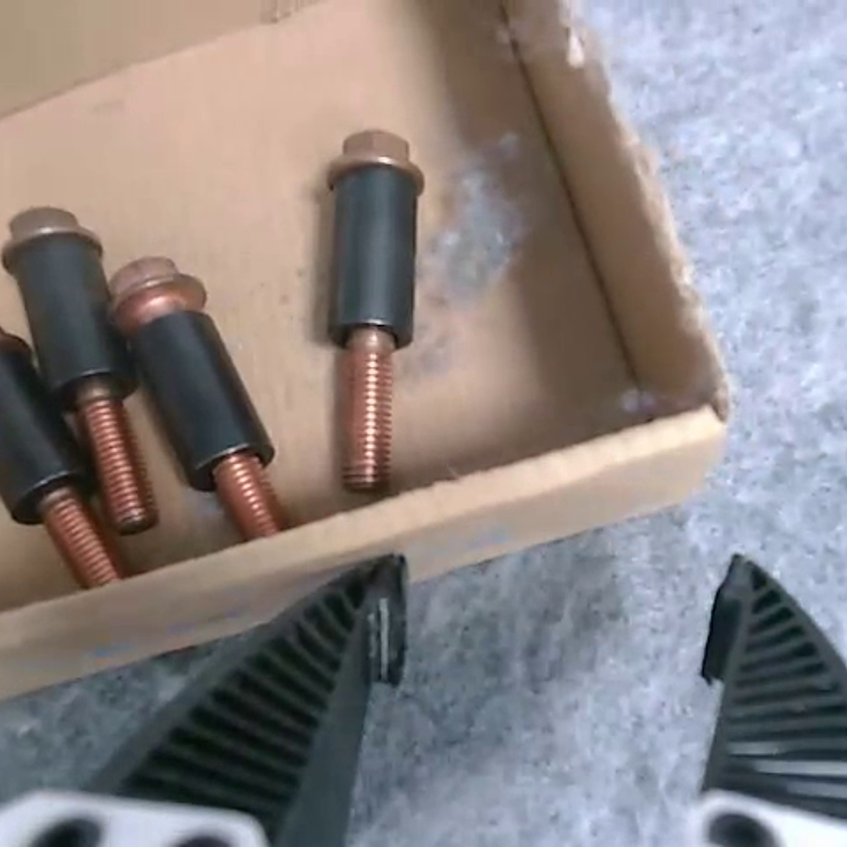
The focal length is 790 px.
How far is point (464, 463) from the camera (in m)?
0.16
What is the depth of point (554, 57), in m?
0.15
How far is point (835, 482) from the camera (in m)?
0.15
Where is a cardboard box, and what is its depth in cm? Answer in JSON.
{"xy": [563, 404], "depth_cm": 16.1}
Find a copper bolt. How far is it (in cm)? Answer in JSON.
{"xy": [78, 537], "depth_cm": 16.0}
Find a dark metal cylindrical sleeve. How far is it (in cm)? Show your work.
Location: (210, 422)
Endpoints: (159, 416), (239, 378)
Apparent size = √((239 - 159)² + (416 - 378)²) = 89 px
Physical size ≈ 1.7 cm
Depth = focal length · physical size / apparent size = 790 · 1.7 / 89 = 15.1 cm
